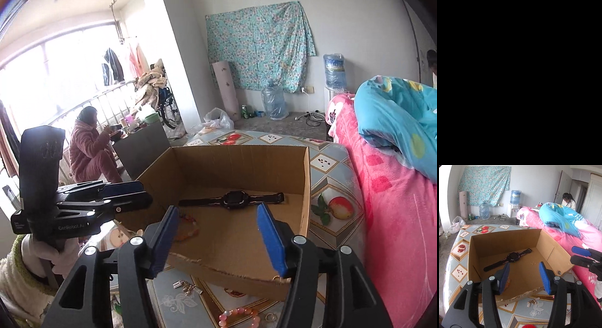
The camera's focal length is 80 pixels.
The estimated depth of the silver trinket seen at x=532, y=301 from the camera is 8 in.
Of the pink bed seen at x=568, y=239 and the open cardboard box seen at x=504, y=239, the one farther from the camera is the pink bed.
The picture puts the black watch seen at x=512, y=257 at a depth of 12 in.
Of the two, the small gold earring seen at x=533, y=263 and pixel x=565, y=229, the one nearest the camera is the small gold earring seen at x=533, y=263.
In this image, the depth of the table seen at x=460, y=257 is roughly 11 in.
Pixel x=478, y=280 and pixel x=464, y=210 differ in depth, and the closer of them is pixel x=478, y=280.
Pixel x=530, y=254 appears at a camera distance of 14 in.
